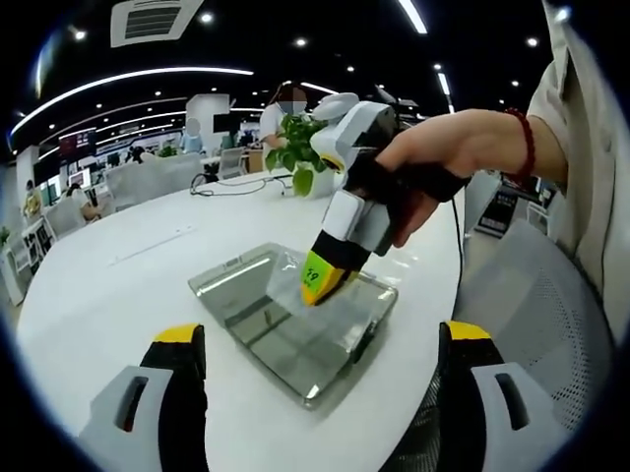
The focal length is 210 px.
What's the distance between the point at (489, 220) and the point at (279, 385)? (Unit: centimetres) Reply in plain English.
Looks like 346.2cm.
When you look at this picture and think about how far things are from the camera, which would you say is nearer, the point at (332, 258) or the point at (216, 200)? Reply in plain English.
The point at (332, 258) is closer to the camera.
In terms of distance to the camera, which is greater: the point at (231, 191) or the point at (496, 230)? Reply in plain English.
That would be the point at (496, 230).
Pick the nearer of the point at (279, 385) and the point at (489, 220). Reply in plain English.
The closer one is the point at (279, 385).
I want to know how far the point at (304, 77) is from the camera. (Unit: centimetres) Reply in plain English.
Depth: 400.1cm.
